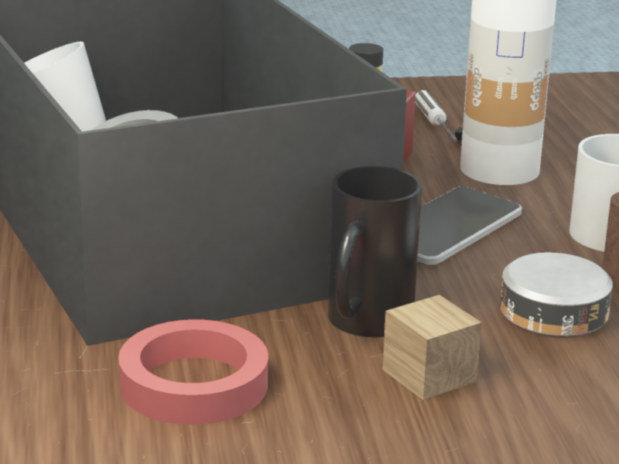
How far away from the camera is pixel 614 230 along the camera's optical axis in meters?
1.25

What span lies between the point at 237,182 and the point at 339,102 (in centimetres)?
9.8

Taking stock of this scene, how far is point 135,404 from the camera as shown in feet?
3.46

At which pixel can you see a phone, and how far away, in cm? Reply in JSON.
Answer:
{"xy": [459, 222], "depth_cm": 133.1}

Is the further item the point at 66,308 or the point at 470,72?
the point at 470,72

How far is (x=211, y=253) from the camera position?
3.770 ft

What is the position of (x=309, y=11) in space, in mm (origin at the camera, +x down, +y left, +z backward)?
(-677, -1, -4676)

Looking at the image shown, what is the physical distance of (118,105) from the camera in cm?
148.4

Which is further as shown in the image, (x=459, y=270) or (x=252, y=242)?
(x=459, y=270)

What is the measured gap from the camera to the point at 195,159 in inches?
43.73

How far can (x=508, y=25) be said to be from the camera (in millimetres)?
1362

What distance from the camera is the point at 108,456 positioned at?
3.297 feet

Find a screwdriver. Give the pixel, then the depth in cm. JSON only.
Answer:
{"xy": [432, 110], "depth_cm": 155.6}

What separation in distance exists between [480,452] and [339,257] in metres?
0.18

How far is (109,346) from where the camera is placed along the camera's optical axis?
3.730ft

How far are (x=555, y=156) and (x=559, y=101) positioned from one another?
0.518 ft

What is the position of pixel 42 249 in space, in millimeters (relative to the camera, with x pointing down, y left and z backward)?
(14, 214, -1220)

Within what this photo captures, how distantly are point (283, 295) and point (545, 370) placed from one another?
0.21m

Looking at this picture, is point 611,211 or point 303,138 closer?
point 303,138
